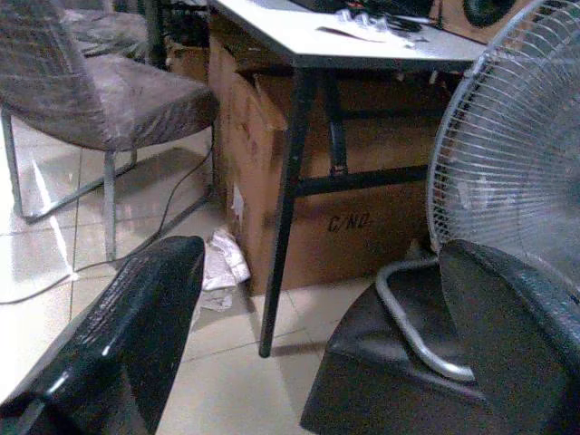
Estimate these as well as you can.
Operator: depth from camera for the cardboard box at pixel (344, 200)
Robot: 0.873 m or so.
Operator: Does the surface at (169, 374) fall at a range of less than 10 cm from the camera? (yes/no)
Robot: Yes
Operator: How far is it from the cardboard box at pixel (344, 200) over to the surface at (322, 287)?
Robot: Just about 0.311 m.
